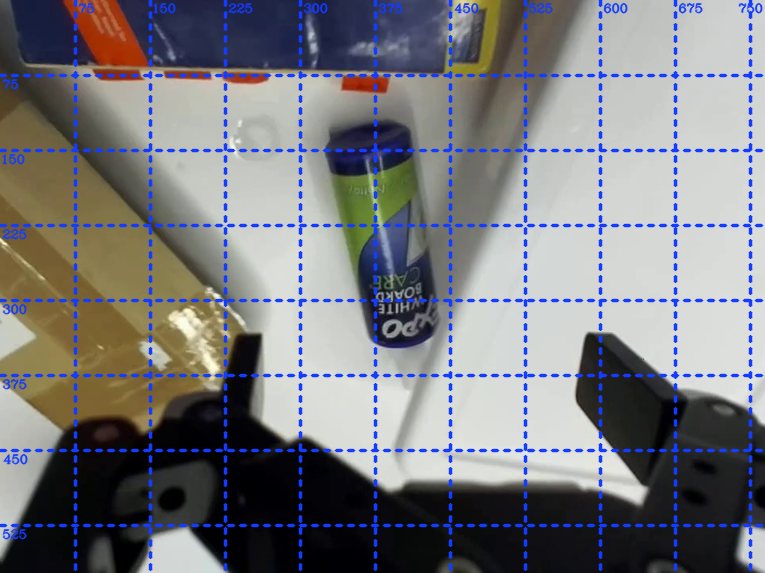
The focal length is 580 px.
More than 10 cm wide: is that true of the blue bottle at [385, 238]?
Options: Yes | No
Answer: No
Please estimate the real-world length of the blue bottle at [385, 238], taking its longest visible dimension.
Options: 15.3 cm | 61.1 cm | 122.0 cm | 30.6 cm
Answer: 15.3 cm
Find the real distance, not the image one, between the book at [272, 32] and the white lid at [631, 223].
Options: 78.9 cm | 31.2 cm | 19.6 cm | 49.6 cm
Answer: 19.6 cm
